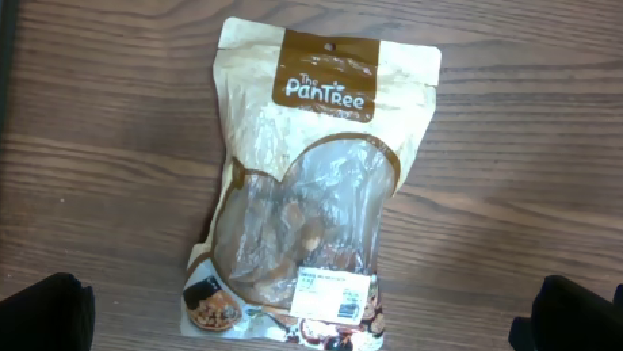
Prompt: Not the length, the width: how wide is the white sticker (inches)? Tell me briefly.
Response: About 2.0 inches, judging by the image.

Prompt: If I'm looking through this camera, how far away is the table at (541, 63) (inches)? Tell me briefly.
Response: Depth: 13.3 inches.

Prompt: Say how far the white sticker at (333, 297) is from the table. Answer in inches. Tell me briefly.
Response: About 9.3 inches.

